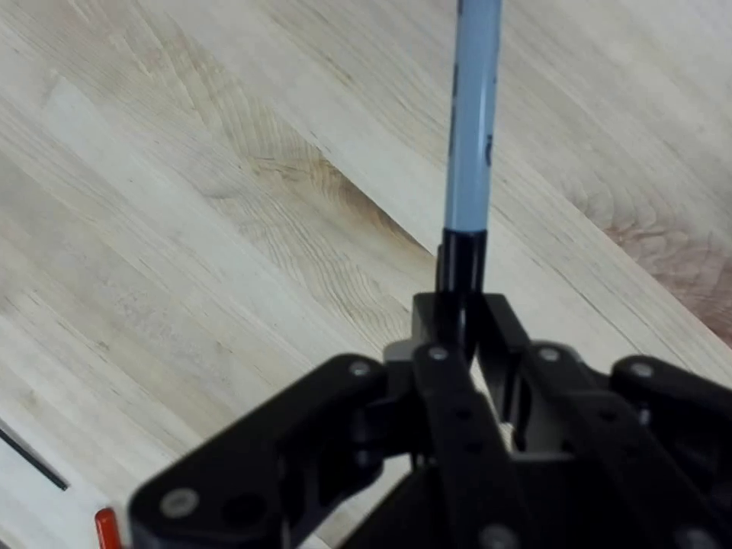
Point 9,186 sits 45 cm from the camera.
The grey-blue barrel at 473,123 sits 15 cm from the camera.
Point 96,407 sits 50 cm from the camera.
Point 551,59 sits 33 cm from the camera.
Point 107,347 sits 47 cm from the camera.
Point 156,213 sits 42 cm from the camera.
